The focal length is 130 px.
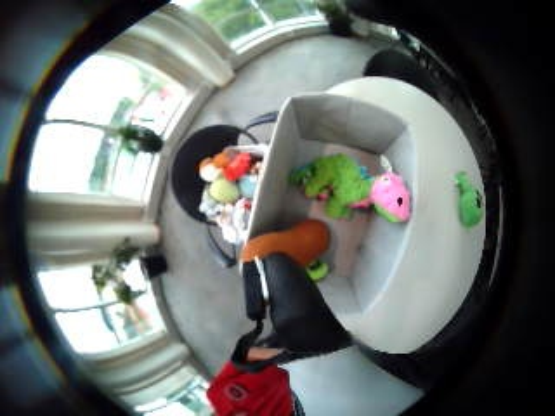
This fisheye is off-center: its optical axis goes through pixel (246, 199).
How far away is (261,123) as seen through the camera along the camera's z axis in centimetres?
28.9

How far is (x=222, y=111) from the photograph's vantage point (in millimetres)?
410

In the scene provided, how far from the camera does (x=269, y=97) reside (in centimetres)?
33.6

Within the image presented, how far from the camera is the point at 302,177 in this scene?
0.729ft

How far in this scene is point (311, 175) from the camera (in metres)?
0.213

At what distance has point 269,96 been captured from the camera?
0.337 meters

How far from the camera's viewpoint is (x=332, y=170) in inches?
7.71
